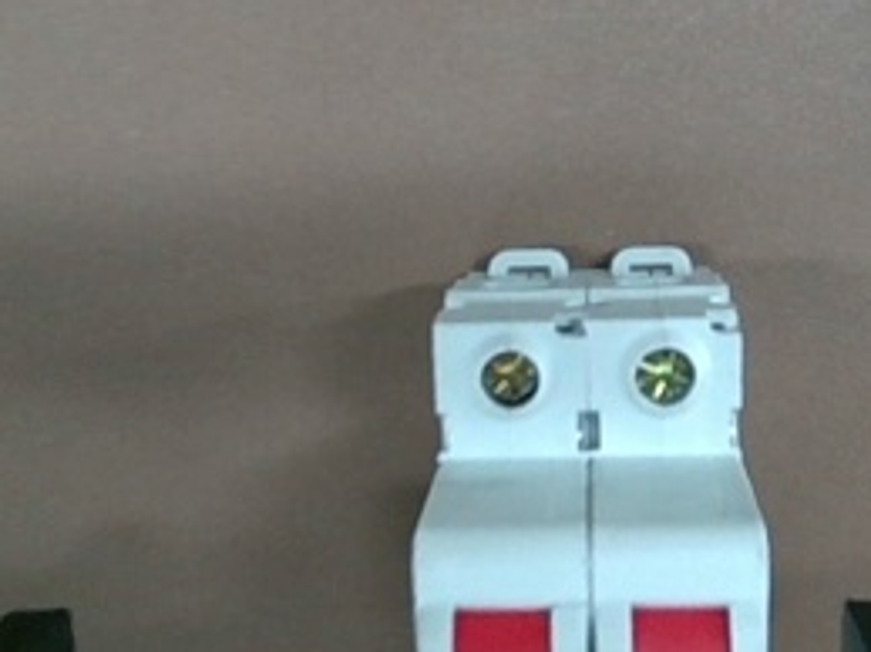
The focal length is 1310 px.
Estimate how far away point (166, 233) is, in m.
0.19
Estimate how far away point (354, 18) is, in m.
0.19
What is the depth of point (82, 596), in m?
0.20
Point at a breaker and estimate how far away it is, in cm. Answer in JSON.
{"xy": [590, 603], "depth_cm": 12.8}
